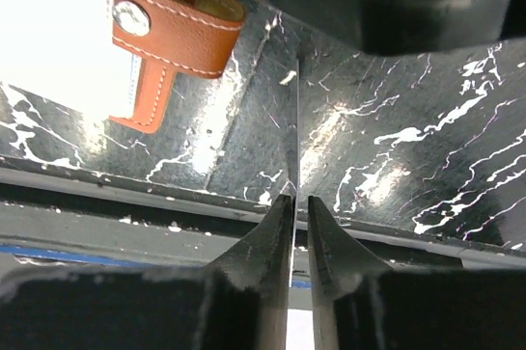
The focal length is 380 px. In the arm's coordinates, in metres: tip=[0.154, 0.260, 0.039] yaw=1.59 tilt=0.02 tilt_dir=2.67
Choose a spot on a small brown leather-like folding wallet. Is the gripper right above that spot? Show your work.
Small brown leather-like folding wallet: at (188, 37)
Spot straight below the gripper: (300, 141)
Offset right in the image: about -0.029 m
Offset up in the image: about 0.071 m
Image right, in the arm's axes = (cos(yaw), sin(yaw)) = (cos(1.59), sin(1.59)) = (-0.019, 1.000)
Image up, in the arm's axes = (-sin(yaw), cos(yaw)) = (-1.000, -0.019)
Move = offset right * image right + offset up * image up = -0.029 * (-0.019, 1.000) + 0.071 * (-1.000, -0.019) = (-0.070, -0.030) m
Goal = tip + move = (0.154, 0.260) + (-0.070, -0.030) = (0.084, 0.230) m
Length of the move = sqrt((-0.070)^2 + (-0.030)^2) = 0.076 m
Lined up (within 0.02 m)? 0.076 >= 0.02, so no
